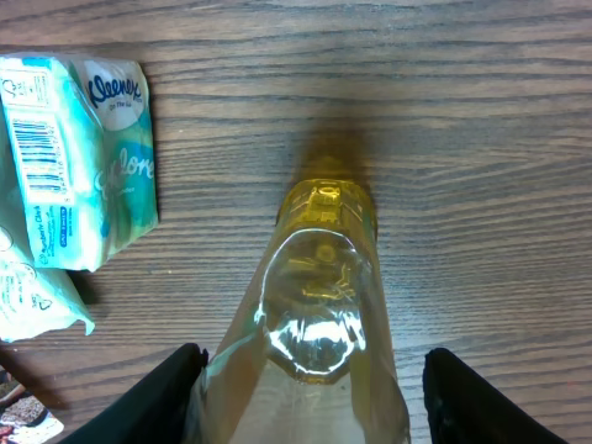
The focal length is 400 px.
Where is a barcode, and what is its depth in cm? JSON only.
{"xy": [36, 130], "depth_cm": 12.7}
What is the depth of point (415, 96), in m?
0.17
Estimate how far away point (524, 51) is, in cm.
15.8
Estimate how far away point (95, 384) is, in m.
0.23
